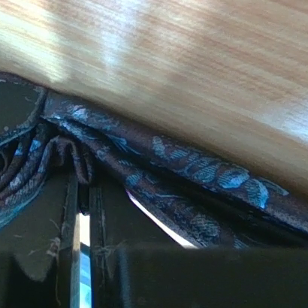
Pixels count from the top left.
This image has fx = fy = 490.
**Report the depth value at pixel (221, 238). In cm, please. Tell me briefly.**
Pixel (221, 238) appears at a camera distance of 11.3 cm.

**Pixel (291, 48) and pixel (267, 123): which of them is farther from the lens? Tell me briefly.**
For pixel (291, 48) versus pixel (267, 123), the deeper object is pixel (267, 123).

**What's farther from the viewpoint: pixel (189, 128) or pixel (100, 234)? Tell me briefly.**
Between pixel (100, 234) and pixel (189, 128), the one that lies farther from the camera is pixel (189, 128).

